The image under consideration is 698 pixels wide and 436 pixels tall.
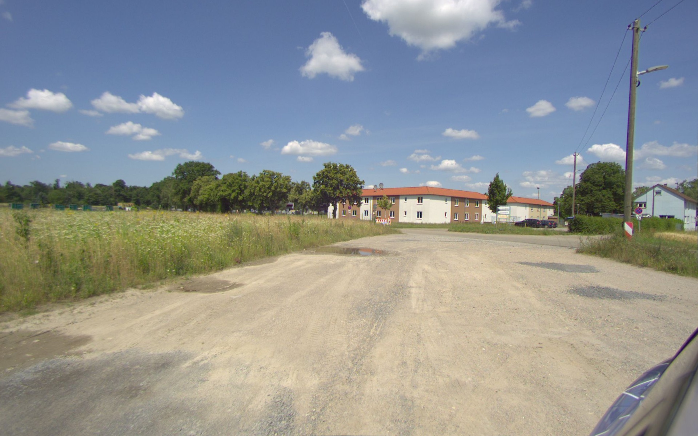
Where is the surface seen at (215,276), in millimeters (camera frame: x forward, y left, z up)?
(8305, 2980, -1384)

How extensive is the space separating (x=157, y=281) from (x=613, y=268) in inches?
458

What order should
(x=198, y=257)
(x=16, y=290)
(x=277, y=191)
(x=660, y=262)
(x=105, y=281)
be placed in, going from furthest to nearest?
(x=277, y=191) > (x=660, y=262) > (x=198, y=257) > (x=105, y=281) > (x=16, y=290)

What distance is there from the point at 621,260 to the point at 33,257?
15105 mm

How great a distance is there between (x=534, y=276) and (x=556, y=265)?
2549 mm

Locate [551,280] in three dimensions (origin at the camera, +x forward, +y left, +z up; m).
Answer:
(8.15, -4.69, -1.45)

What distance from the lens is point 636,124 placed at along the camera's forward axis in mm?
13022

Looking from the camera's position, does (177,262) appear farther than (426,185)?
No

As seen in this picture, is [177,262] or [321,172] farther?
[321,172]

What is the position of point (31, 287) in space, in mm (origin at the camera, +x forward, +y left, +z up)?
(5585, 4844, -1100)

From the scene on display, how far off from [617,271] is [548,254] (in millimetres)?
3815

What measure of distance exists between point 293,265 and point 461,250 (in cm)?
812

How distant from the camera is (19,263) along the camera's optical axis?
19.2 ft

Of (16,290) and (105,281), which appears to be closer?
(16,290)

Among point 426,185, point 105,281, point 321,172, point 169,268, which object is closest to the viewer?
point 105,281

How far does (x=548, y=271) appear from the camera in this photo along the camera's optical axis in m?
9.45

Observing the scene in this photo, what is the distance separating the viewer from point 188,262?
8.90 m

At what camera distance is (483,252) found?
46.3 ft

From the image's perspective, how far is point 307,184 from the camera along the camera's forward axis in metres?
69.0

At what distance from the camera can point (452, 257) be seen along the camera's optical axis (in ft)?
42.3

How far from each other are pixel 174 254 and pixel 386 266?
555cm

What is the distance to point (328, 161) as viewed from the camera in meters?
59.0

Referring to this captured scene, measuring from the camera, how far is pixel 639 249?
444 inches
